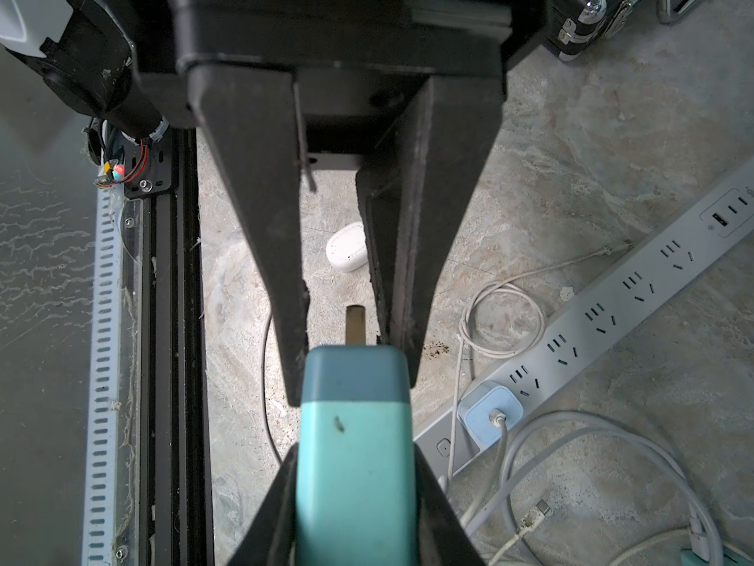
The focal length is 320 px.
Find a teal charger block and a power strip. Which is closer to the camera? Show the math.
Teal charger block: at (355, 464), depth: about 7.2 cm
Power strip: at (681, 248), depth: about 28.4 cm
Compare the depths: 7.2 < 28.4
Closer: teal charger block
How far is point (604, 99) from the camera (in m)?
0.349
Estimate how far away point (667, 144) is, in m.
0.330
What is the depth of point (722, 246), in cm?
27.9
